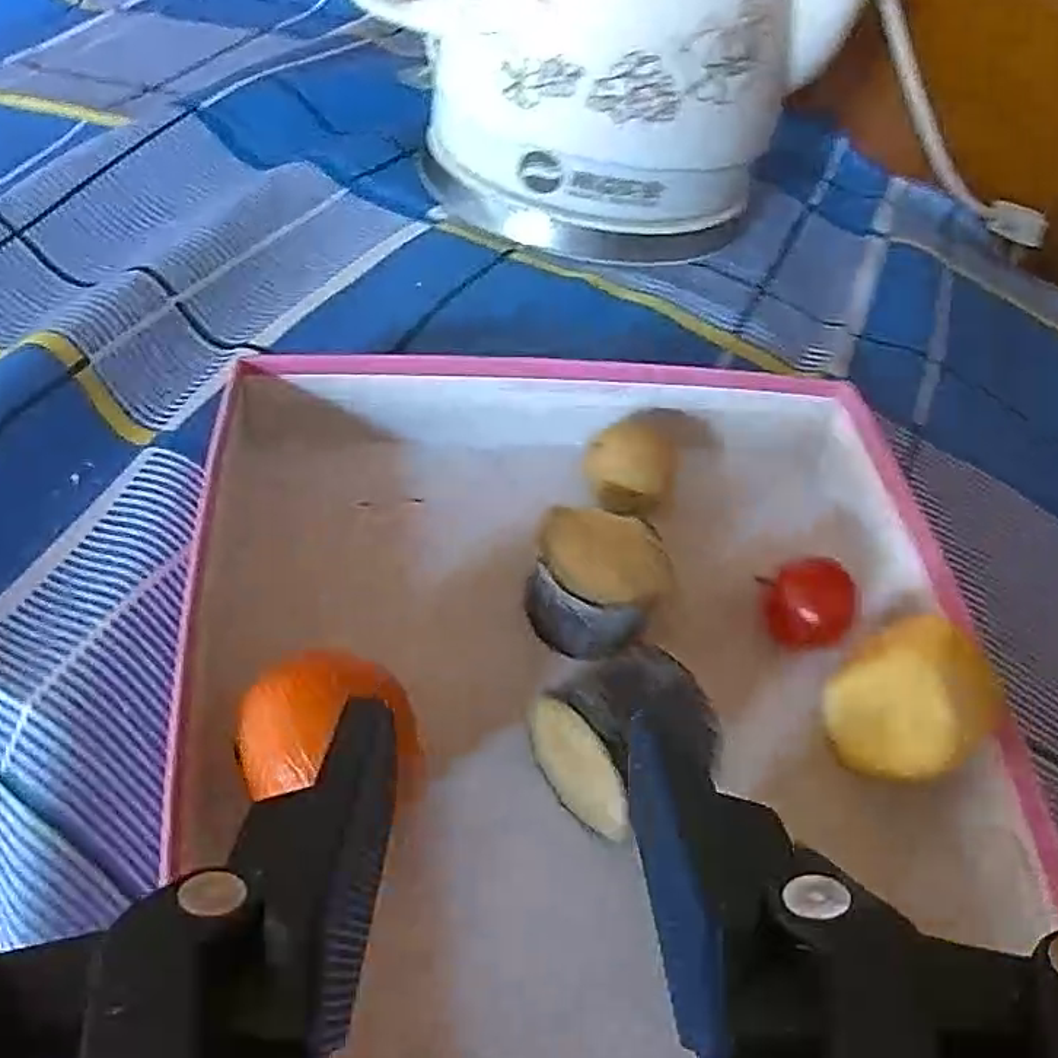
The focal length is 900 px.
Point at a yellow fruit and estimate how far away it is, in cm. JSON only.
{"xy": [907, 713], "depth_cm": 18.7}
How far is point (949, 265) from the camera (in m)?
0.41
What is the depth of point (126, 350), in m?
0.27
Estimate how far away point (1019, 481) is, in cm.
30.2
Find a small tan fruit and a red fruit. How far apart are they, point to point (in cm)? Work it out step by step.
Small tan fruit: at (630, 458), depth ≈ 24.6 cm
Red fruit: at (810, 599), depth ≈ 22.0 cm
Difference in the image plane ≈ 5.7 cm
Depth difference = 24.6 - 22.0 = 2.6 cm
Distance = √(difference in the image plane² + depth difference²) = √(5.7² + 2.6²) = 6.3 cm
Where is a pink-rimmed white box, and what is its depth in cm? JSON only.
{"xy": [369, 367], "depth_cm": 24.7}
